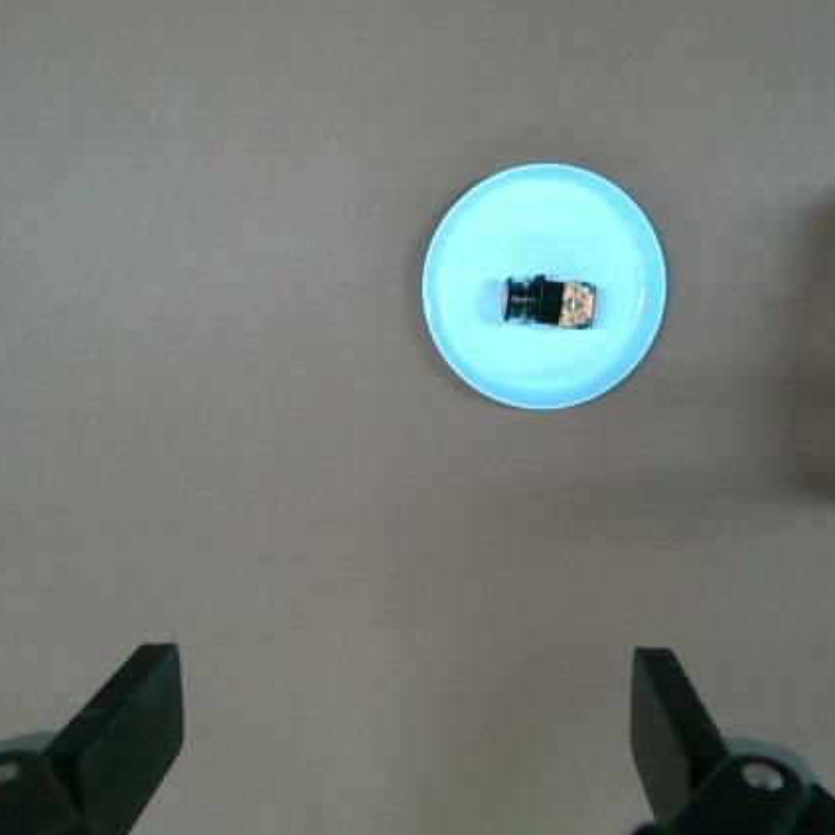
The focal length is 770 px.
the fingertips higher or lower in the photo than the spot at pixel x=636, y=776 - Higher.
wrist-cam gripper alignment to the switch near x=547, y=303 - Right 8 centimetres; up 10 centimetres.
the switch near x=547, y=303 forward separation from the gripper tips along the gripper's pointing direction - 42 centimetres.
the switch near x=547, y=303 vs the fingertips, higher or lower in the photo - Higher.
